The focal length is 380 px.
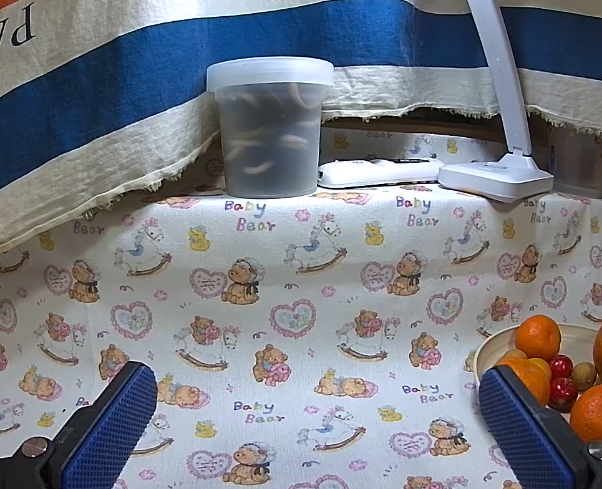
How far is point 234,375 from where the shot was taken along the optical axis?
29.1 centimetres

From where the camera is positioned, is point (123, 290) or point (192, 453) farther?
point (123, 290)

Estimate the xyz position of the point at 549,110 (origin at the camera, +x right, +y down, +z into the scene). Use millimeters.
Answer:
(242, -135, 303)

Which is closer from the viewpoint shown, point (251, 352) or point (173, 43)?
point (173, 43)

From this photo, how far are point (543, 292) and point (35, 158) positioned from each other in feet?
1.49

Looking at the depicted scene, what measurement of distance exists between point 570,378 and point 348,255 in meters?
0.21

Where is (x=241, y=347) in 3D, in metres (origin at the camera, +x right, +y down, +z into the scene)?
(-0.048, 0.082, 0.298)

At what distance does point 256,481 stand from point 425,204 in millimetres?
239

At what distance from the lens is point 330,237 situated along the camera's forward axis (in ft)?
0.94

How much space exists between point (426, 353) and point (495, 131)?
0.954 ft

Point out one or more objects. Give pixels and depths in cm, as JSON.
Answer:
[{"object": "lid", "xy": [270, 73], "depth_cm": 25.5}]

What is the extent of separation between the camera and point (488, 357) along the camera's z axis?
0.29 m

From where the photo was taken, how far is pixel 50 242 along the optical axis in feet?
0.86

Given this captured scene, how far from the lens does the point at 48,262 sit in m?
0.27

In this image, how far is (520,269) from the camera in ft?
1.05

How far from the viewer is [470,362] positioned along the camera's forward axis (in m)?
0.30

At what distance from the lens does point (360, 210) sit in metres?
0.29

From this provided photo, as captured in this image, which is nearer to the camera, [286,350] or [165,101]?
[165,101]
